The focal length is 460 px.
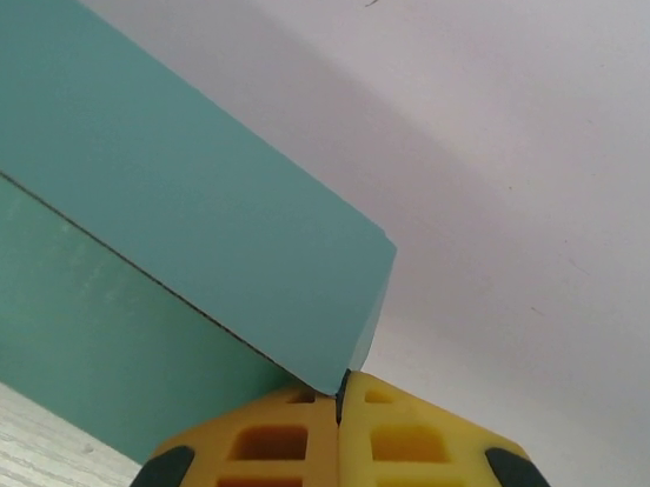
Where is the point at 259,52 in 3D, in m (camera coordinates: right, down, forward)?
(-0.029, -0.086, 0.204)

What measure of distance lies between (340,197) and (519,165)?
96mm

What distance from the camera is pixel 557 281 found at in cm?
22.8

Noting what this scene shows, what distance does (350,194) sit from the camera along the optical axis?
0.682ft

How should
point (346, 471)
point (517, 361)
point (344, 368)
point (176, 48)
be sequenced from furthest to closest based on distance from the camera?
point (517, 361)
point (176, 48)
point (344, 368)
point (346, 471)

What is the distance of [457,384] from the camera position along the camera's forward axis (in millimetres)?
212

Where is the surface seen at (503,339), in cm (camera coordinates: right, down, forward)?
(8.6, 4.6, 21.9)

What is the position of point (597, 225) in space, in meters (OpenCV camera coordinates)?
(0.143, -0.010, 0.235)

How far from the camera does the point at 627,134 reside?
9.59 inches

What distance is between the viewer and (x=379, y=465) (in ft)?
0.201

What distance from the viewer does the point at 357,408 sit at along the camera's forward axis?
7.7cm

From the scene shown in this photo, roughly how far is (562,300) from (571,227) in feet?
0.124

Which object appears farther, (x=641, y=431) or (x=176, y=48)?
(x=641, y=431)

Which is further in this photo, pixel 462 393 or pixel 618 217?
pixel 618 217

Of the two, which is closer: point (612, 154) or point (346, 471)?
point (346, 471)

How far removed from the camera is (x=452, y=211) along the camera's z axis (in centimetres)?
21.8

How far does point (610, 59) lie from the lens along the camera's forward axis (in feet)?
0.803

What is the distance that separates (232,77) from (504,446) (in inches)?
7.15

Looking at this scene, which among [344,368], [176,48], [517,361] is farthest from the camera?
[517,361]

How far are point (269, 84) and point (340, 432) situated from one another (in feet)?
0.555

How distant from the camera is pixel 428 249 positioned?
21.4cm

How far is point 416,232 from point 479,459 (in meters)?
0.157

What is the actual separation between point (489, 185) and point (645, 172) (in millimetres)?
98
